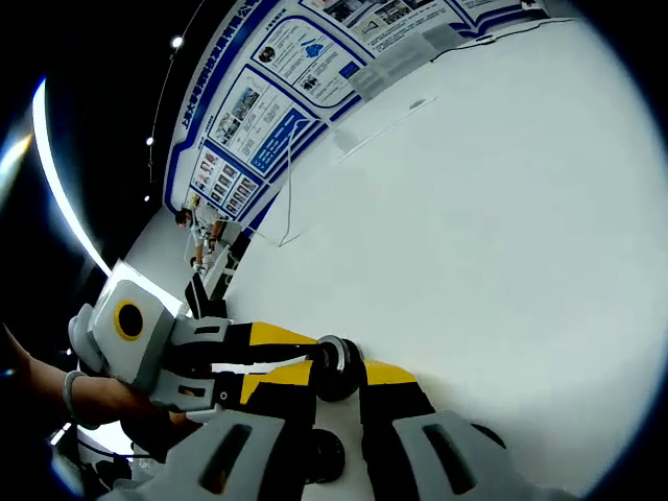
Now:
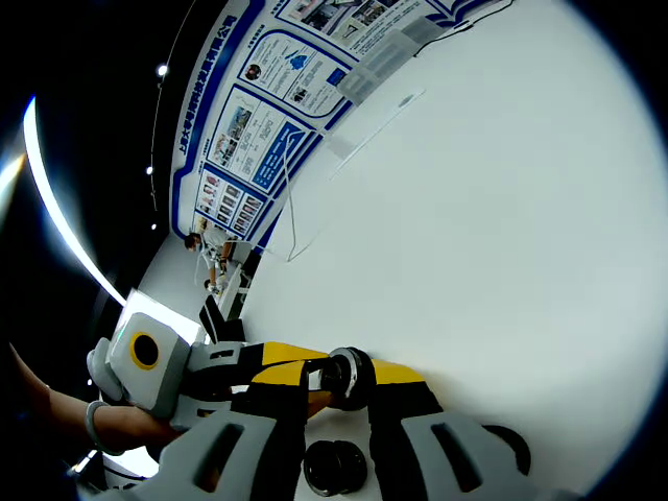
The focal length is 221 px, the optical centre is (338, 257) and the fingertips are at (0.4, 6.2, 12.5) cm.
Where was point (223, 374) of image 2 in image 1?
[207, 350]
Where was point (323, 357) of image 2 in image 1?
[311, 343]
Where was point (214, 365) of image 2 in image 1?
[198, 341]
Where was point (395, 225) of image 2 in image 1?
[393, 223]
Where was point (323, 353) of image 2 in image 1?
[311, 339]
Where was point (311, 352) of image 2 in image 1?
[300, 336]
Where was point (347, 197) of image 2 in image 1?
[347, 190]
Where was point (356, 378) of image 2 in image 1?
[343, 367]
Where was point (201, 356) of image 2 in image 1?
[186, 330]
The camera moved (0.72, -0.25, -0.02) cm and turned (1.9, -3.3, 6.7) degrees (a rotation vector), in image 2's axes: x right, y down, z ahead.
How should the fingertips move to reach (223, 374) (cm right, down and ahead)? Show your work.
Match in image 1: (207, 350)
Lens distortion: large, but it has little effect on this depth
Corrected for the turn = (207, 350) rotated by (-1.9, 3.3, -6.7) degrees = (234, 370)
Disparity in x = 234 - 223 = 11 px
Pixels from centre = 234 - 338 = -104 px
Depth = (focal length × move right - pixels from centre × move ahead) / disparity = (221 × 0.72 - (-104) × (-0.02)) / 11 = (159.12 - 2.08) / 11 = 157.04 / 11 = 14.3 cm
Right of the camera ≈ -9.2 cm
Down from the camera ≈ 9.4 cm
From the fingertips = (right, down, depth) - fingertips = (-9.2, 9.4, 14.3) - (0.4, 6.2, 12.5) = (-9.6, 3.2, 1.8) cm
Between the fingers? no
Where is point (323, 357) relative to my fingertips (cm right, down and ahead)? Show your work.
Match in image 1: (311, 343)
Lens distortion: too large to triangulate
Depth ≈ 13.3 cm
Right of the camera ≈ -1.0 cm
Down from the camera ≈ 6.4 cm
From the fingertips = (right, down, depth) - fingertips = (-1.0, 6.4, 13.3) - (0.4, 6.2, 12.5) = (-1.4, 0.2, 0.8) cm
Between the fingers? maybe
